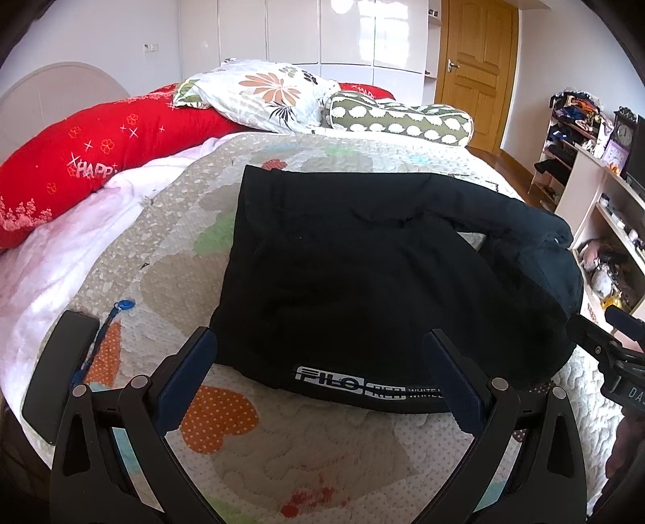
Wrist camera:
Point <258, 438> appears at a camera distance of thirteen centimetres.
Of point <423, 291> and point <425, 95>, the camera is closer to point <423, 291>.
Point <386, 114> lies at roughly fifty-five centimetres from the camera.
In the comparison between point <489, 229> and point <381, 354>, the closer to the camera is point <381, 354>.
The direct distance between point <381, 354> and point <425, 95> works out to two hundred eighty-six centimetres.
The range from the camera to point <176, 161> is forty-seven centimetres.
